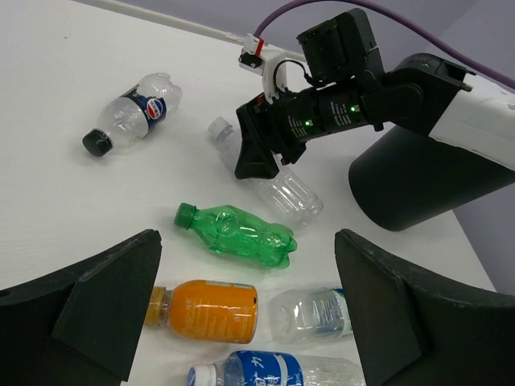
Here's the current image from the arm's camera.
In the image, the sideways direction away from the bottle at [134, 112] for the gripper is right.
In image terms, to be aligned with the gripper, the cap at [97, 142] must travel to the right.
